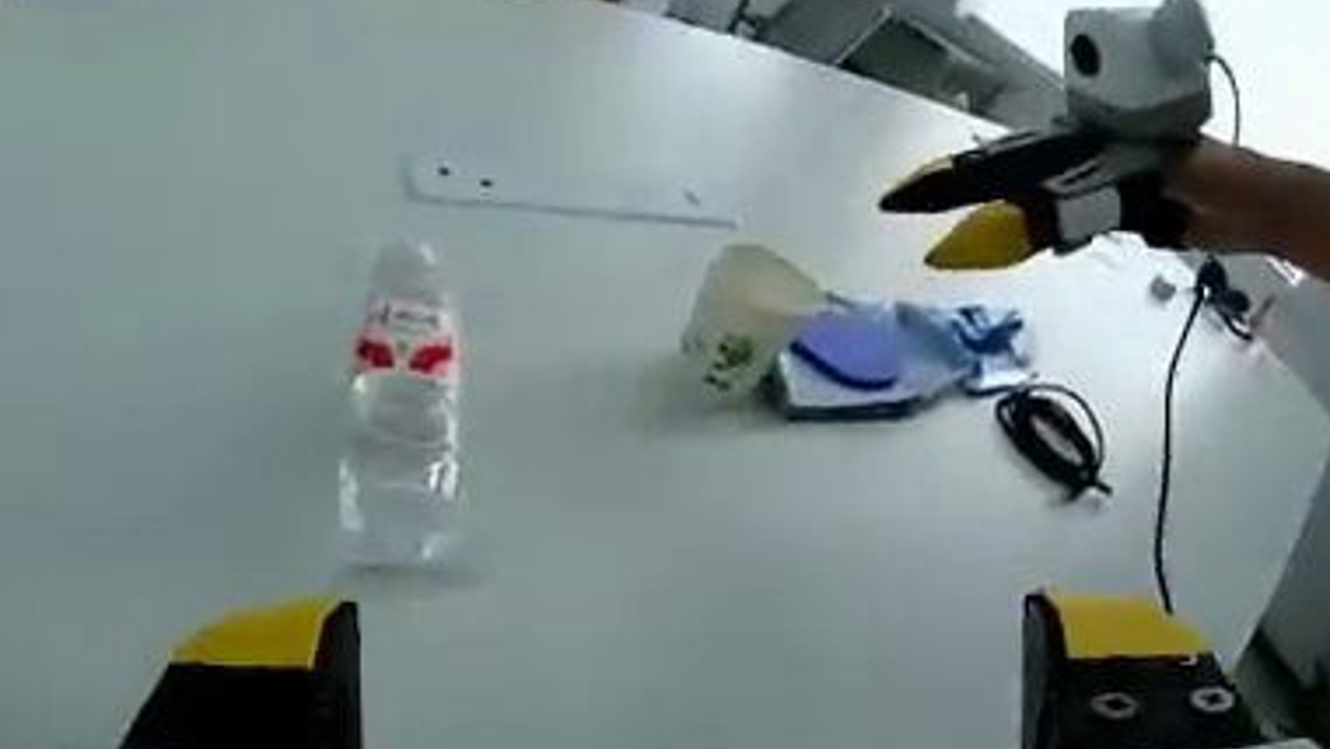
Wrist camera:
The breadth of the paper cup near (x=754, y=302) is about 3.4 in.
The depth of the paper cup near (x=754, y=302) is 16.6 in.
